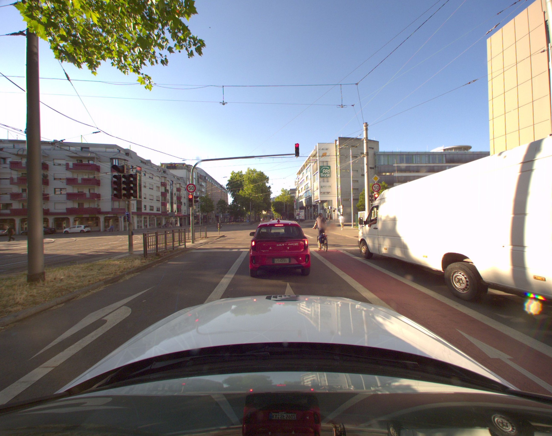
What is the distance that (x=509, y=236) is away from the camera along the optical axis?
305 cm

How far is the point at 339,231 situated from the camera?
20.6 m

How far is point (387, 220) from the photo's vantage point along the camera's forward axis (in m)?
6.31

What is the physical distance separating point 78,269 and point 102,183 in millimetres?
46577

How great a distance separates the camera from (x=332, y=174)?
6682 centimetres

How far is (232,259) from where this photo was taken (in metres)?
7.65

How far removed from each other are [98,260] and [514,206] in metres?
11.8

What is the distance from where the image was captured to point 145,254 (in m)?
8.33

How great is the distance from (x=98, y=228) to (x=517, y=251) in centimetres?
5898

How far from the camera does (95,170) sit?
39.8 meters

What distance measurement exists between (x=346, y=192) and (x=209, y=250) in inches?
2265

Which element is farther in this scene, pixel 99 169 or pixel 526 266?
pixel 99 169

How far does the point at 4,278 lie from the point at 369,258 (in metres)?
10.9

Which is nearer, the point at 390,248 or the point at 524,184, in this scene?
the point at 524,184

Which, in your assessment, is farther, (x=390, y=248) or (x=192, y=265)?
(x=192, y=265)

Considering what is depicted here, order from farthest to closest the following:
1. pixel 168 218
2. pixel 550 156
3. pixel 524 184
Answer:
pixel 168 218
pixel 524 184
pixel 550 156

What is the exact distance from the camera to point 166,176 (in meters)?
62.3

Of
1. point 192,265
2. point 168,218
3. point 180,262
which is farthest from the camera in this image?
point 168,218

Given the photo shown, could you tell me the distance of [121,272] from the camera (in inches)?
224

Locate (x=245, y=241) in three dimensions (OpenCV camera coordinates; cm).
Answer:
(-230, 164, 1368)

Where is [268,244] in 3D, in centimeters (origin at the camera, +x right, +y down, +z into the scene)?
(-28, 70, 519)

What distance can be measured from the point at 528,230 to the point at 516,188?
63 centimetres

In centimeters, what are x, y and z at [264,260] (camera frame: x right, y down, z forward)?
(-40, 108, 523)
